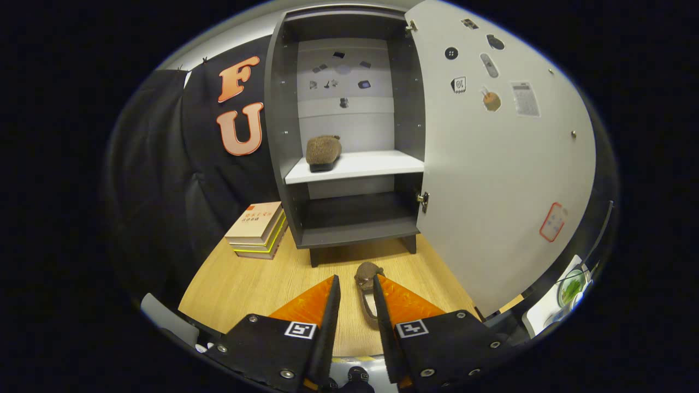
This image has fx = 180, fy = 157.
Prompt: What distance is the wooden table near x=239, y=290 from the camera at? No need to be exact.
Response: In camera coordinates, the wooden table near x=239, y=290 has a depth of 412 mm.

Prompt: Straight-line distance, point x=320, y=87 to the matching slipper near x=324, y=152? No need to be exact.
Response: Measured point to point, point x=320, y=87 and the matching slipper near x=324, y=152 are 375 mm apart.

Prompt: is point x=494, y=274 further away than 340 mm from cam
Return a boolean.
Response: false

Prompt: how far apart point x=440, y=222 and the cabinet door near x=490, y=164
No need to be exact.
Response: From point x=440, y=222 to the cabinet door near x=490, y=164 it is 196 mm.

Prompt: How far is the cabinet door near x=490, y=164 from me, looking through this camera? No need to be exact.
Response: The cabinet door near x=490, y=164 has a depth from the camera of 200 mm.

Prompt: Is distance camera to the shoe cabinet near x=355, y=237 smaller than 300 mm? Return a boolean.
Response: false

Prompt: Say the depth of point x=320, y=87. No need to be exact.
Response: The range from the camera to point x=320, y=87 is 488 mm.

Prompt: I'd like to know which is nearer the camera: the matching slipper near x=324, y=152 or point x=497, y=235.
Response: Looking at the matching slipper near x=324, y=152 and point x=497, y=235, the camera sits closer to point x=497, y=235.

